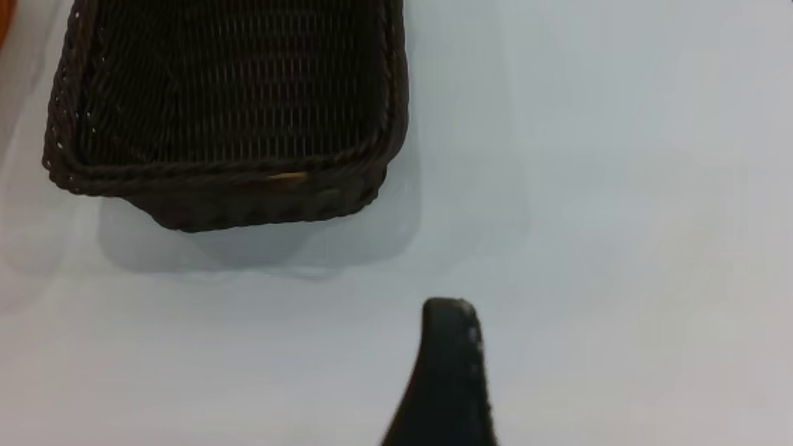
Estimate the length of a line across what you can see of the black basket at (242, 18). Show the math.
Physical size ≈ 19.0 cm
Edges: (70, 20), (405, 36)
Apparent size = √((405 - 70)² + (36 - 20)²) = 335 px
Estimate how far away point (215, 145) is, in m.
0.53
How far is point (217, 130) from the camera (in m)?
0.54
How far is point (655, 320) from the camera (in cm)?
47.3
